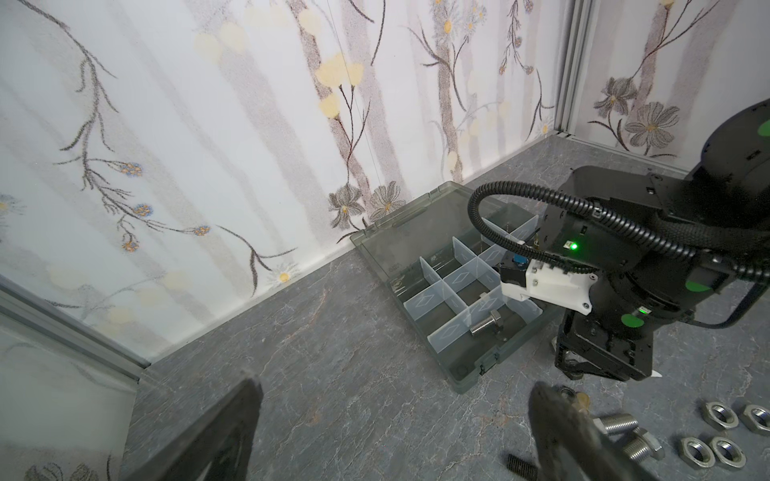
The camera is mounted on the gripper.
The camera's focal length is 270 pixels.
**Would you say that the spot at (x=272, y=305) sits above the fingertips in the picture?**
Yes.

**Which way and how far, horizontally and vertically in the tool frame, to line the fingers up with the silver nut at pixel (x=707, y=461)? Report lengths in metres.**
Right by 0.319 m, then down by 0.223 m.

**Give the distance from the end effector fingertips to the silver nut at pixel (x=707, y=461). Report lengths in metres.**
0.397 m.

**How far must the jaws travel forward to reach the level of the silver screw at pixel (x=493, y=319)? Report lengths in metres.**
0.244 m.

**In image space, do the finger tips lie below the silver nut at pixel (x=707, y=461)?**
No.

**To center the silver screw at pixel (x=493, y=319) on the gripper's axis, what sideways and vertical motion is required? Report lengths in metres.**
Right by 0.152 m, then down by 0.196 m.

